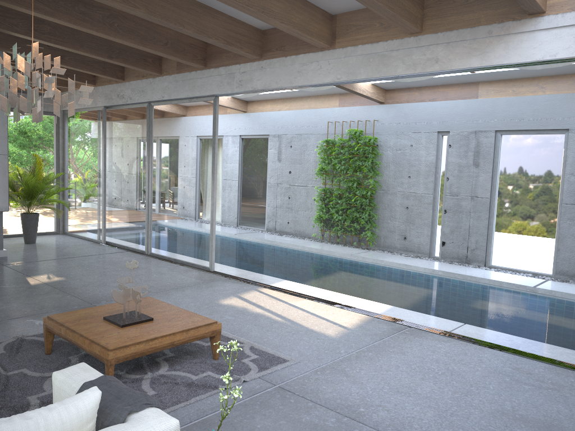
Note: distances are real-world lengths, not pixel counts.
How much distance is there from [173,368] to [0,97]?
2388 millimetres

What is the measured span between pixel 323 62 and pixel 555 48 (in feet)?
8.50

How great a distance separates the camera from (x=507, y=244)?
351 inches

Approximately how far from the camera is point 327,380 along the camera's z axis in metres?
4.00

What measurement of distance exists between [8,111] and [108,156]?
665 cm

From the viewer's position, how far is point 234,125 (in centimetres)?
1346

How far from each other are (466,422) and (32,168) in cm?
921

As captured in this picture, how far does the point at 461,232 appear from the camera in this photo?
30.8 ft

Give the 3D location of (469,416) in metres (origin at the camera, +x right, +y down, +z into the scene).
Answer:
(1.28, 1.41, 3.51)

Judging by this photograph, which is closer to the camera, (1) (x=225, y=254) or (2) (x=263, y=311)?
(2) (x=263, y=311)

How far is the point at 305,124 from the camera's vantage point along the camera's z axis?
11.8 m

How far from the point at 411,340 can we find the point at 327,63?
3343 millimetres

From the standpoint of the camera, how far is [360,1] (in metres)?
4.51

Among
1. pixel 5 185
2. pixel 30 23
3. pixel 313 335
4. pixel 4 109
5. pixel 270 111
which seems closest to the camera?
pixel 4 109

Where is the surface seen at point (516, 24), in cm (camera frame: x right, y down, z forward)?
(209, -174, 454)

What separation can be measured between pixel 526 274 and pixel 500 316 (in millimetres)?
2783

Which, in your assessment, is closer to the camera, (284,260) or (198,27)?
(198,27)

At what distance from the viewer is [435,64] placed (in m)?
5.10

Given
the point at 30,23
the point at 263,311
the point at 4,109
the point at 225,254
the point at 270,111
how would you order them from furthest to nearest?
the point at 270,111 > the point at 225,254 > the point at 30,23 > the point at 263,311 > the point at 4,109

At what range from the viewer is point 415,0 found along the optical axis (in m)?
4.99

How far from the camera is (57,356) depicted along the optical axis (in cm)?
424

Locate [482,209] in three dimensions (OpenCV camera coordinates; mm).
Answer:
(3565, -108, 9099)

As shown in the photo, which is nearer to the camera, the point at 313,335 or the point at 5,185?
the point at 313,335
